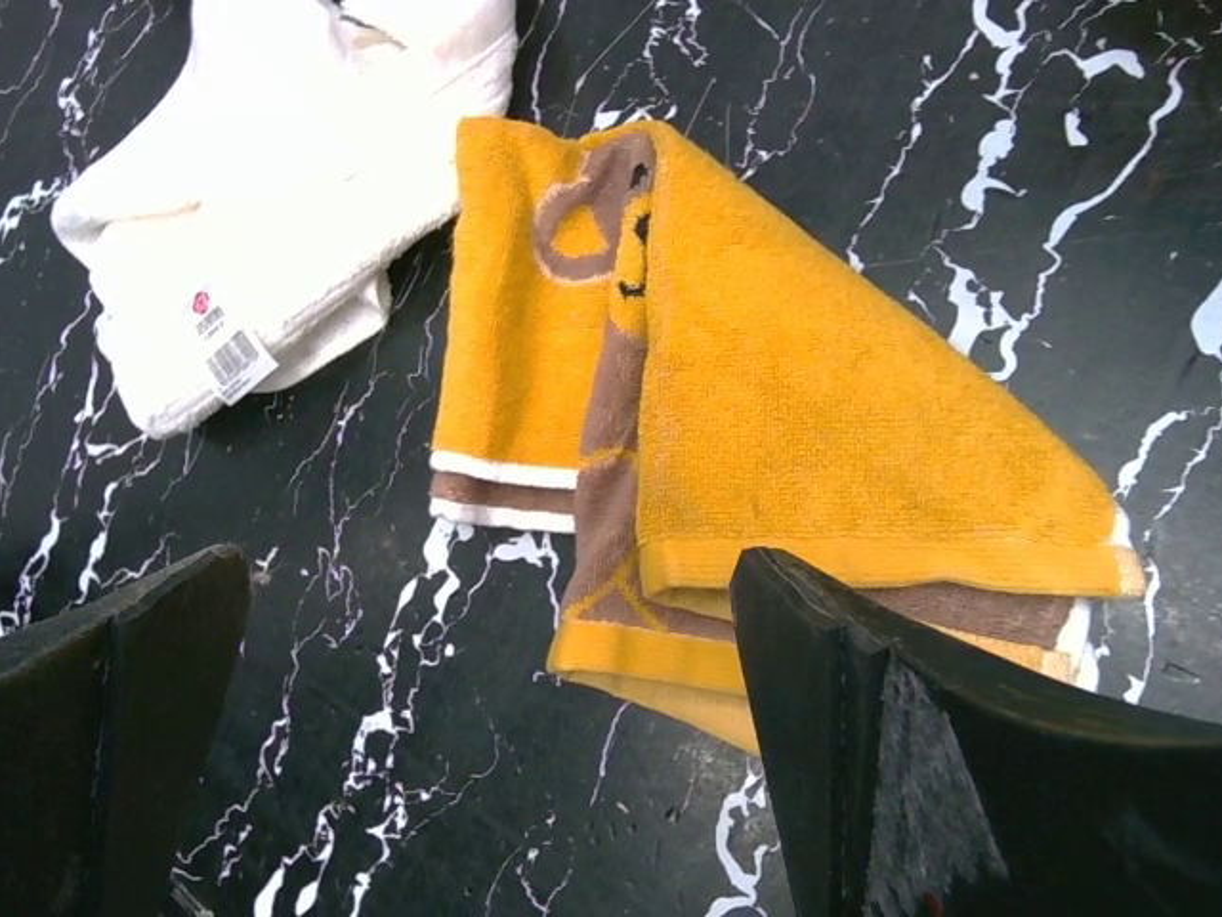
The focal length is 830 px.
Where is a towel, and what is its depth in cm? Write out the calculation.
Pixel: (793, 428)
Opposite edges: (562, 674), (867, 283)
Size in the image = √((867 − 562)² + (674 − 283)²) = 496 px
Actual size ≈ 14.2 cm
Distance from the camera = focal length × actual size ÷ size in the image = 830 × 14.2 ÷ 496 = 23.8 cm
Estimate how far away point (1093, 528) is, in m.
0.204
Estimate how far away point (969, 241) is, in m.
0.243
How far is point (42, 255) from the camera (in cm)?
42.5
